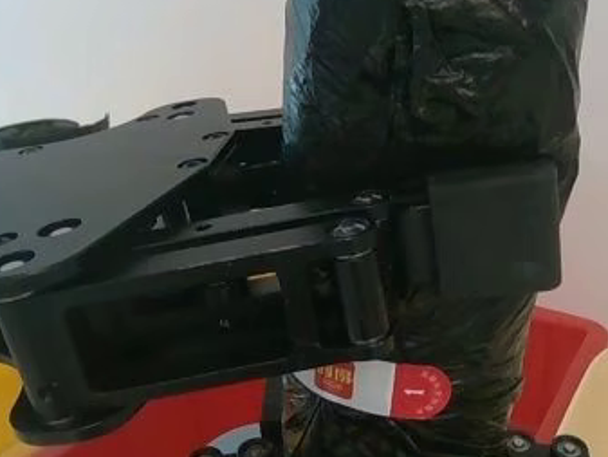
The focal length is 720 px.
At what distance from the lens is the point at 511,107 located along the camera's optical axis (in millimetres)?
96

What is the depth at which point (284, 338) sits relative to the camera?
0.105 m

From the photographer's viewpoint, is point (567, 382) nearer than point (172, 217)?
No

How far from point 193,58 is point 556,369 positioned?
327 mm

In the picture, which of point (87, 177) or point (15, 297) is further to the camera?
point (87, 177)

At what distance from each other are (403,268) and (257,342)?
0.024 metres

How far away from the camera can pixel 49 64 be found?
1.971ft

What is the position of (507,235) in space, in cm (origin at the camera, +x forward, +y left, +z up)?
(9.9, -2.9, -0.1)

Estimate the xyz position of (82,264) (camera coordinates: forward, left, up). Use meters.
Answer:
(0.092, 0.028, -0.005)

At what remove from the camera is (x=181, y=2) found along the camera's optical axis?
50.7cm

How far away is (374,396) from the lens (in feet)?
0.370

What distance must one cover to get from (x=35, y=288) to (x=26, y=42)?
1.893ft

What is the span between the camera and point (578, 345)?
34.4 centimetres

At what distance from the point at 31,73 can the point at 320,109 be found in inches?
22.65

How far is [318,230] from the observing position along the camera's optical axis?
0.101 metres

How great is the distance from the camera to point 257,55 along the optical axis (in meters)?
0.488

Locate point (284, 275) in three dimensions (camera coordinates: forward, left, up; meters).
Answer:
(0.099, 0.003, -0.007)

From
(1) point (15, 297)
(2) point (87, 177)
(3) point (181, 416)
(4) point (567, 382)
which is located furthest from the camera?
(3) point (181, 416)

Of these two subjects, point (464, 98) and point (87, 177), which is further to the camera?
point (87, 177)

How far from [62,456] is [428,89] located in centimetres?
24.4

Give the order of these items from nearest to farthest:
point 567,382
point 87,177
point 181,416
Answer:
point 87,177 → point 567,382 → point 181,416

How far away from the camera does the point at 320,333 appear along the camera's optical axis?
0.104 meters
